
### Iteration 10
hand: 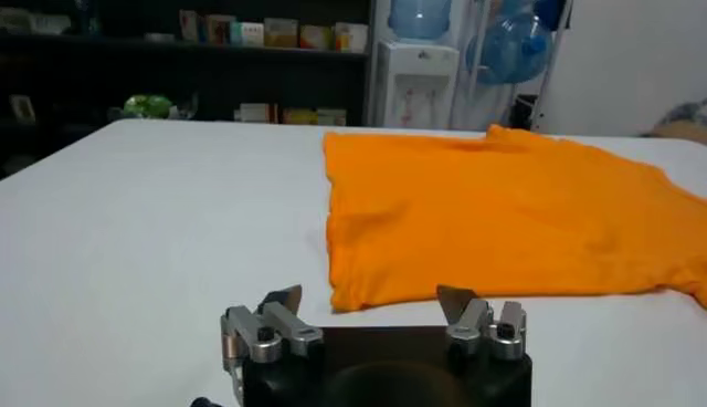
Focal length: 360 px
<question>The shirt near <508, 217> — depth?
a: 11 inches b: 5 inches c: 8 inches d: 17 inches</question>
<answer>d</answer>
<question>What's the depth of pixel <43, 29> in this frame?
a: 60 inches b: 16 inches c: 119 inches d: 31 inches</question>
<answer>a</answer>
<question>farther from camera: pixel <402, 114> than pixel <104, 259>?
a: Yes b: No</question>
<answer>a</answer>

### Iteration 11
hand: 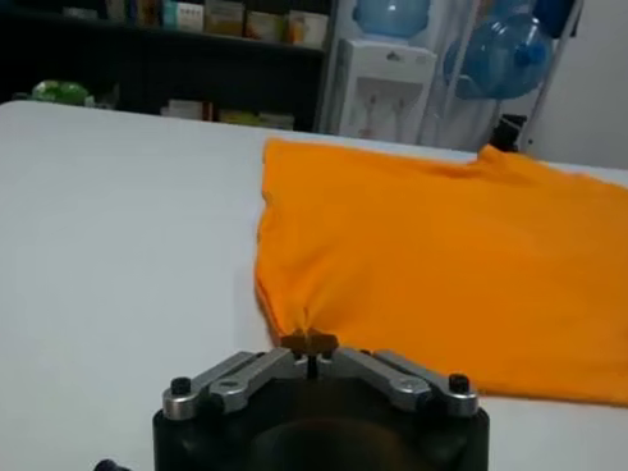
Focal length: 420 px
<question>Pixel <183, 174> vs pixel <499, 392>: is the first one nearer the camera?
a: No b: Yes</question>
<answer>a</answer>
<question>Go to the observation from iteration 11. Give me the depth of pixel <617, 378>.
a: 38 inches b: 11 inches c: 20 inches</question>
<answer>b</answer>

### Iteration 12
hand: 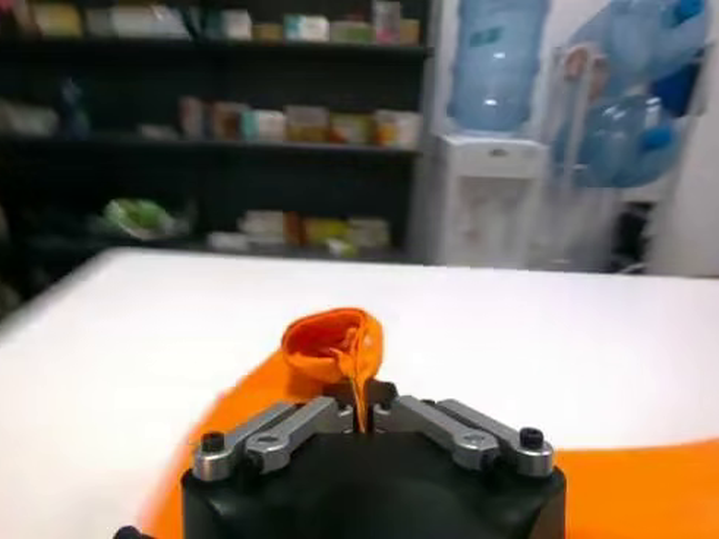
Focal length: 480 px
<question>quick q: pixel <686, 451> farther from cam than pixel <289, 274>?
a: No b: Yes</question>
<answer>a</answer>
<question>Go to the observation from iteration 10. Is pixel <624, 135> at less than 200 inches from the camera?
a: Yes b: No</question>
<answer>a</answer>

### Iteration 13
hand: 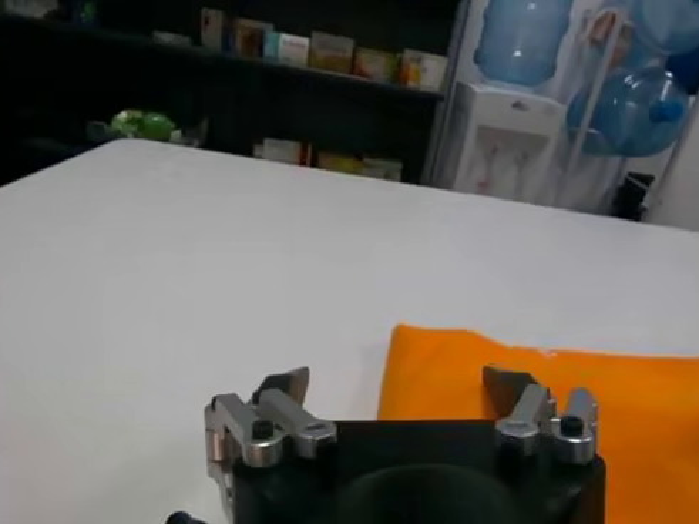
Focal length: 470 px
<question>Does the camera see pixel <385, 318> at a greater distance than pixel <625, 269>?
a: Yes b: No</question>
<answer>b</answer>
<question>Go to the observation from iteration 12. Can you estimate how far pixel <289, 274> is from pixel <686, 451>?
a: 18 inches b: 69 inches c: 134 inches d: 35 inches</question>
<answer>a</answer>
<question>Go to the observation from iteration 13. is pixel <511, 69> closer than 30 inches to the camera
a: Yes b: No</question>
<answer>b</answer>
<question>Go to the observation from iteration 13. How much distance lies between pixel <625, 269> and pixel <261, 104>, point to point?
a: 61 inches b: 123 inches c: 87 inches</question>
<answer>a</answer>
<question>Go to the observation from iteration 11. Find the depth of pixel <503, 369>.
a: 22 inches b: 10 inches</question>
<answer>b</answer>
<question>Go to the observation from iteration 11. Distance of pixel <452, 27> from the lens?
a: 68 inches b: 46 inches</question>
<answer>a</answer>
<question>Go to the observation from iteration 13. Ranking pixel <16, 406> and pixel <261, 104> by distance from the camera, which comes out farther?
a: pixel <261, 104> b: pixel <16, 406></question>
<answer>a</answer>
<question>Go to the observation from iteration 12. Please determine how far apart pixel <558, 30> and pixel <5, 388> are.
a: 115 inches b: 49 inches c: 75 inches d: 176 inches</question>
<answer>c</answer>
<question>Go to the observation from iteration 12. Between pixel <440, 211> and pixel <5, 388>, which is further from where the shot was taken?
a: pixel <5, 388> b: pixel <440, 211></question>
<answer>b</answer>
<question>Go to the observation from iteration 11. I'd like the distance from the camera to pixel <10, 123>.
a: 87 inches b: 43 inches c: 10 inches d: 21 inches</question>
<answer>d</answer>
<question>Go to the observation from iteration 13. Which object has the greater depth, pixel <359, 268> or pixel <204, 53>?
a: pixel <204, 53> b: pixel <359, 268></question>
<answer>a</answer>
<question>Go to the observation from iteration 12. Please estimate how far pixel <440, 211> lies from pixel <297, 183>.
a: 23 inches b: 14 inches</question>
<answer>a</answer>
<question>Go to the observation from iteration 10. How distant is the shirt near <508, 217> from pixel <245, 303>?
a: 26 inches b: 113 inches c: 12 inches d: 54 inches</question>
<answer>c</answer>
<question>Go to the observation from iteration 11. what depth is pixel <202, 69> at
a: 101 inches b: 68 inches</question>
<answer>b</answer>
